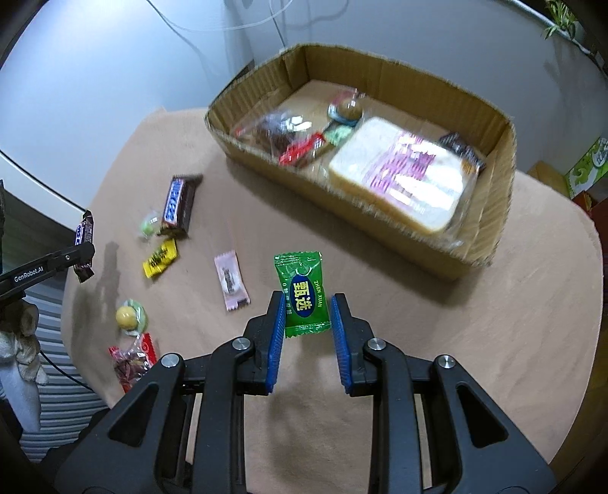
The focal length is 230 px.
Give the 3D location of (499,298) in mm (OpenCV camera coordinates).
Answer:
(173, 52, 150)

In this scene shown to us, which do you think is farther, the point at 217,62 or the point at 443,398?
the point at 217,62

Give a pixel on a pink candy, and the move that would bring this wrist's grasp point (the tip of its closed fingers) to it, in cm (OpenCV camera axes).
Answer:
[230, 281], offset (-6.5, -0.1, 6.1)

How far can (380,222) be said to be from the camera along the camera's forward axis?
0.437ft

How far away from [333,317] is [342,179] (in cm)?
10.2

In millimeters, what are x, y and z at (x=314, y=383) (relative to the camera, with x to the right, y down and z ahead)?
(7, 110, 156)

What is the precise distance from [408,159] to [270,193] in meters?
0.126

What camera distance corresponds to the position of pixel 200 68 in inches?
16.23

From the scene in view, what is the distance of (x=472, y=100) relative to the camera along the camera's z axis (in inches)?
6.00

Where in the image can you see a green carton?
(588, 167)

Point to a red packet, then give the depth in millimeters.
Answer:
(133, 359), 151 millimeters

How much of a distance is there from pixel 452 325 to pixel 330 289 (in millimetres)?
107

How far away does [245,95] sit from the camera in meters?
0.209

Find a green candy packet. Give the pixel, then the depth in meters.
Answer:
(304, 294), 0.116 meters

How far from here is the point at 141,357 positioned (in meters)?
0.157

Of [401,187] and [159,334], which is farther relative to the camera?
[159,334]

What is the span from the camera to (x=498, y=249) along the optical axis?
164 millimetres

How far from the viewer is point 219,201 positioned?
223 mm

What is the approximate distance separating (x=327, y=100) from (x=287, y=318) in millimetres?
240

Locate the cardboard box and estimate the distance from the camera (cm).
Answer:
[490, 227], 12.4 cm

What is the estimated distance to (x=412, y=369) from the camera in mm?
68

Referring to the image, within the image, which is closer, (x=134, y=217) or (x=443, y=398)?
(x=443, y=398)

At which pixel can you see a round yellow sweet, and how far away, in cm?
(129,317), 18.2 cm
